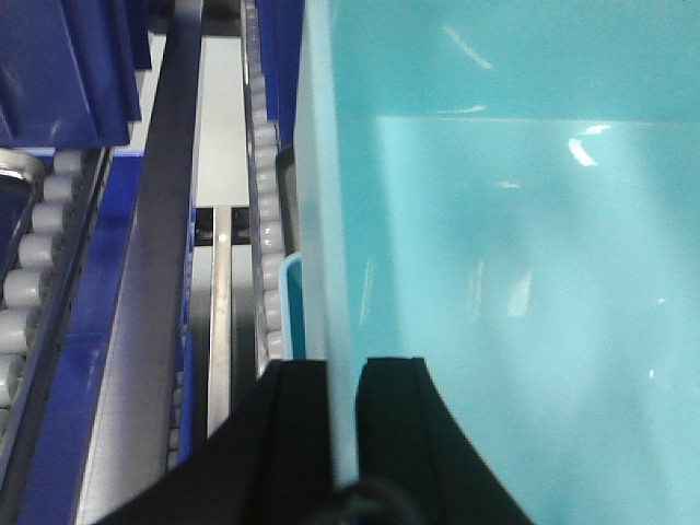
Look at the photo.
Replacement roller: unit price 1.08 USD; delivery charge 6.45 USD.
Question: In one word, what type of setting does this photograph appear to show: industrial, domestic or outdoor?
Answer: Industrial

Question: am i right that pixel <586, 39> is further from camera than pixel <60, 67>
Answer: No.

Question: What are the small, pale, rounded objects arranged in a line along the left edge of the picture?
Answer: Conveyor rollers or wheels

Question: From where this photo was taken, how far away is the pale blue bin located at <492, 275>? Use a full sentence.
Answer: In this image, the depth of the pale blue bin located at <492, 275> is roughly 21.3 cm.

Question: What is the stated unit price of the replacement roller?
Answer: 1.08 USD

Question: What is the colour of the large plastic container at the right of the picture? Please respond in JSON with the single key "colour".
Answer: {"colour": "light blue"}

